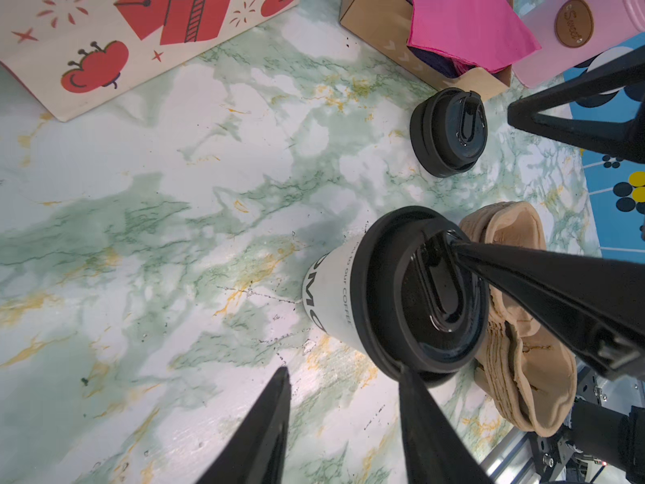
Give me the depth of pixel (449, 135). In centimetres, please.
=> 26.6 centimetres.
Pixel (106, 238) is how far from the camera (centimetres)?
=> 18.1 centimetres.
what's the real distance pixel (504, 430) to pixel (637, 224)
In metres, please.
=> 0.486 metres.
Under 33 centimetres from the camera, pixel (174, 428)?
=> Yes.
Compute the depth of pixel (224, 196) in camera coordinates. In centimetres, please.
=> 21.1 centimetres.
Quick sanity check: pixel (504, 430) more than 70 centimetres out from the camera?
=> No.
